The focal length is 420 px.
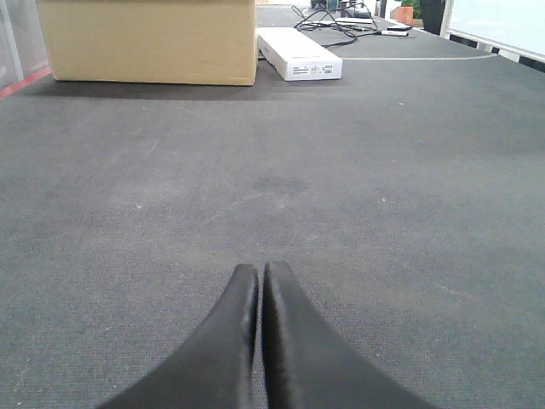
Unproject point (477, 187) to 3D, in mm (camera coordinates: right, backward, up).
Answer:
(264, -524, -1)

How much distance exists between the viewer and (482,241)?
41.9 centimetres

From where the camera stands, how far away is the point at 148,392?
0.06 m

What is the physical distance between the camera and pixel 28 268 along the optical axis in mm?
374

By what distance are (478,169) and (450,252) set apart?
22.2 centimetres

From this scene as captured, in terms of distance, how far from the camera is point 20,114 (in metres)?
0.76

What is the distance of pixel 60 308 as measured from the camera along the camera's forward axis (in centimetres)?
33.1

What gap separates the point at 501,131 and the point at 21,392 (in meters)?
0.74

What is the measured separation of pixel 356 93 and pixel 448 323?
2.218 feet

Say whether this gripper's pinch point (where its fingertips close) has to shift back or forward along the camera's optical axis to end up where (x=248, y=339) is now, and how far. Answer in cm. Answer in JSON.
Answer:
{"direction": "back", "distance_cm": 4.0}

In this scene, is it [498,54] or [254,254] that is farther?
[498,54]

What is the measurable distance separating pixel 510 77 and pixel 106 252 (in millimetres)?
1054

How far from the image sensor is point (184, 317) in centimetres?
32.4

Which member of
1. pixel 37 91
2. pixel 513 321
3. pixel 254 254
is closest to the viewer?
pixel 513 321

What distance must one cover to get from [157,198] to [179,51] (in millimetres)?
536

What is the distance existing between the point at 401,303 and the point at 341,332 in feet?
0.20

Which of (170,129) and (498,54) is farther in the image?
(498,54)

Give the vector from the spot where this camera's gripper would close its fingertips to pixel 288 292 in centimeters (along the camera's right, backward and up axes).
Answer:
(0.6, 2.0, 0.5)

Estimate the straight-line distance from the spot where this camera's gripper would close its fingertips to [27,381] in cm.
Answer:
23.7

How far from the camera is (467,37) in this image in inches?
60.36

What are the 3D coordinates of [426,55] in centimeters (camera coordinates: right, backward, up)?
(49.9, -129.9, 40.1)

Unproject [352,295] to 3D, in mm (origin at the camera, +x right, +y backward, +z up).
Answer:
(74, -348, -90)

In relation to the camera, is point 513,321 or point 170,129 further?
point 170,129

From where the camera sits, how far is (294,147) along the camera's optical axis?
63.4 centimetres

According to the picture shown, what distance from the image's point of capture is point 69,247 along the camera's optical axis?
402mm

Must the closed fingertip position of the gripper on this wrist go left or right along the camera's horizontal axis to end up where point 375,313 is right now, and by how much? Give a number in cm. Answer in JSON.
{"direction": "right", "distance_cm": 8.7}

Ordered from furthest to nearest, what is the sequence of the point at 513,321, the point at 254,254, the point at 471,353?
the point at 254,254, the point at 513,321, the point at 471,353
